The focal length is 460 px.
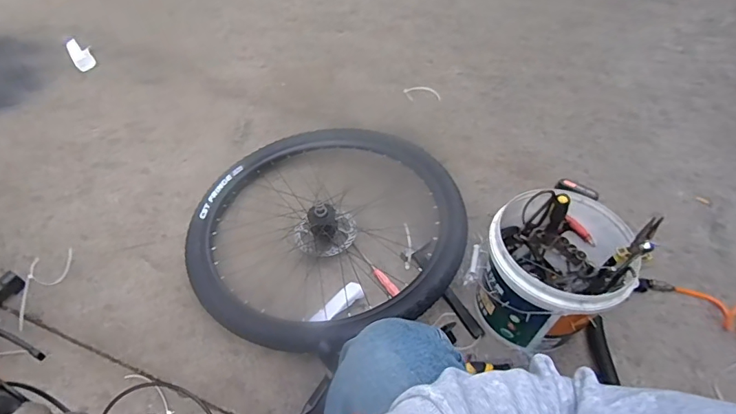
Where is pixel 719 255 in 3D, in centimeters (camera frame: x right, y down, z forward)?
(89.4, 12.7, 124.5)

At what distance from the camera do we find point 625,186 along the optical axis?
141.7 cm

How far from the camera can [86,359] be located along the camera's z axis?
938mm

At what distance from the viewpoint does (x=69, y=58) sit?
5.415ft

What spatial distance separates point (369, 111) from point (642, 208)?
2.786 ft

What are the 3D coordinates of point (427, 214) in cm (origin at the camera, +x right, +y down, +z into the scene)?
(14.7, 2.1, 117.7)

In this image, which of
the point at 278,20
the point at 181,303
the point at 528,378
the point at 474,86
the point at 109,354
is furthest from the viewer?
the point at 278,20

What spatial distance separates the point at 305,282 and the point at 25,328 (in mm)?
629

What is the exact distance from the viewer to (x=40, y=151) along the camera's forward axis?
1339mm

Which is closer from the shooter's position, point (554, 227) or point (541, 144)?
point (554, 227)

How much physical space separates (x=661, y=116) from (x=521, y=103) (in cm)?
46.9

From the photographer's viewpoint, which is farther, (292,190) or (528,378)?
(292,190)

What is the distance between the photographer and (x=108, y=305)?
3.355 feet

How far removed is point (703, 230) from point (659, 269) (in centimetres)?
22.2

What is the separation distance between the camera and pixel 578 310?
0.83 metres

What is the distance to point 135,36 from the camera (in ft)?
5.89

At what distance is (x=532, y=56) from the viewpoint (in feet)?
6.26

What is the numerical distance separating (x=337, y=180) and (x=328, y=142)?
130 millimetres

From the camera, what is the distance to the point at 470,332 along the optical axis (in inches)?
40.92

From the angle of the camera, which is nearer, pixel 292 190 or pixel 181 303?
pixel 181 303

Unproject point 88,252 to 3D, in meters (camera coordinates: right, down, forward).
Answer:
(-0.698, 0.112, 1.108)

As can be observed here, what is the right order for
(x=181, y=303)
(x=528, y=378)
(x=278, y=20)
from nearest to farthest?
(x=528, y=378)
(x=181, y=303)
(x=278, y=20)

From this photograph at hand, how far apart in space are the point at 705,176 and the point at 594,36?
0.76 meters
